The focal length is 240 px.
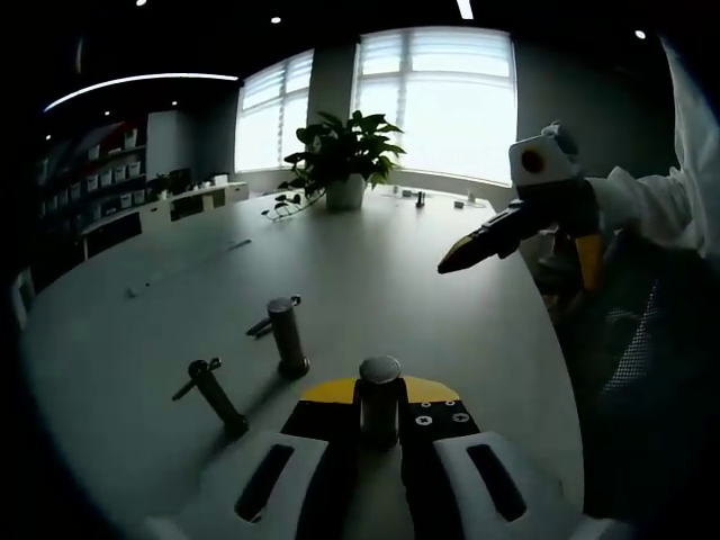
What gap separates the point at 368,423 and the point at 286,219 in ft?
2.110

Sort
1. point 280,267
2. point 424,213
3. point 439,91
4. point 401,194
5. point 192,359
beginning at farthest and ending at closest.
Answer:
point 439,91 > point 401,194 > point 424,213 > point 280,267 > point 192,359

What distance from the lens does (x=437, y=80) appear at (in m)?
1.790

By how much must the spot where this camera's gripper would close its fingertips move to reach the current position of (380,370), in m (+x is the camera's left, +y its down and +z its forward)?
(0.001, -0.013, -0.008)

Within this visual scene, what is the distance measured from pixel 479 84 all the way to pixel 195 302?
2708 mm

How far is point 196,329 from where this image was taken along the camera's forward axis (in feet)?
0.671

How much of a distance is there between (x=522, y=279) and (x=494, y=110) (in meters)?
2.287

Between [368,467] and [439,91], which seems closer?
[368,467]

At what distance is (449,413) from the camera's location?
0.074 meters

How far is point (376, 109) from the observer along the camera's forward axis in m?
2.176

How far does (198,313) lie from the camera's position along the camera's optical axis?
0.753 ft

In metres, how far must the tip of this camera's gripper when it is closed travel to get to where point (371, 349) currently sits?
0.098

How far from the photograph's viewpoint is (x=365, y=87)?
209.8 cm

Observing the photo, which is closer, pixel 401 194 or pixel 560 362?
pixel 560 362

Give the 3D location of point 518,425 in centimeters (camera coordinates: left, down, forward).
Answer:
(-10.9, 11.5, 13.1)

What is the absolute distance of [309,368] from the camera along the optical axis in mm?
184

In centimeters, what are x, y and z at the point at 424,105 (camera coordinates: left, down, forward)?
(-51.1, -175.3, 196.6)

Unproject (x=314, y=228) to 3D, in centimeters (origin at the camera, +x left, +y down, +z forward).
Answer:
(15.1, -11.4, 57.1)

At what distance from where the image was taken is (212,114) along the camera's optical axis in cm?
319.6

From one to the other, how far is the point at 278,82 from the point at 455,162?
114.79 inches

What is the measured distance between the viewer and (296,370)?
6.84 inches

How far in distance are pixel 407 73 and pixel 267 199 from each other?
7.092 ft

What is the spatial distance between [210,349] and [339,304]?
6.10 inches

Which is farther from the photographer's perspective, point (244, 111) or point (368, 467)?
point (244, 111)

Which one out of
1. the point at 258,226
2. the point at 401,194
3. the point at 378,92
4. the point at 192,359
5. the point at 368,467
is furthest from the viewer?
the point at 378,92

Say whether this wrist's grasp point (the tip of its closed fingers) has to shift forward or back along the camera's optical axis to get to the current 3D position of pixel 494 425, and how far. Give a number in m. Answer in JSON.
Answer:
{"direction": "forward", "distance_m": 0.019}

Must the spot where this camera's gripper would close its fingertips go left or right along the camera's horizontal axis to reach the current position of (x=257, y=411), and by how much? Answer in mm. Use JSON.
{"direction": "left", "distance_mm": 90}
